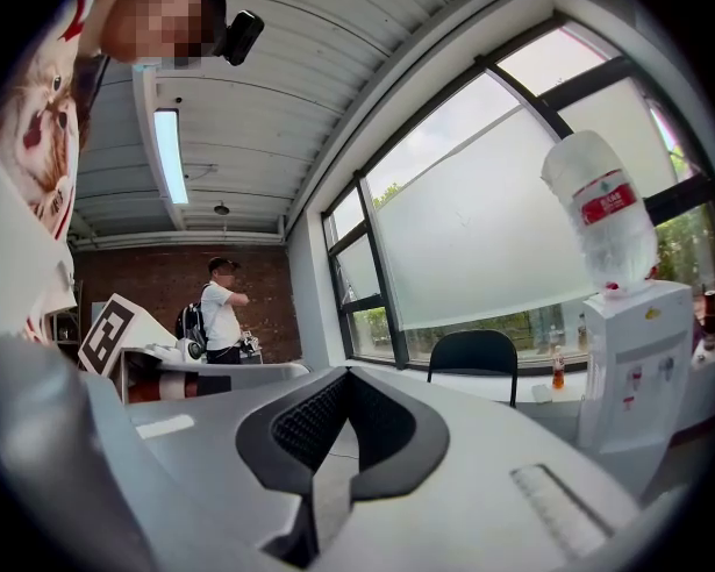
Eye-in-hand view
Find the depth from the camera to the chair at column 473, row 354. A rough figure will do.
2 feet.
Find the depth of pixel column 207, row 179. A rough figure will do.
5 feet.
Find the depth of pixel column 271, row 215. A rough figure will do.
9 feet.
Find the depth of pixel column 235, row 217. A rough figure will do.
8 feet.
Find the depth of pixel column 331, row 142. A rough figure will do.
5 feet.
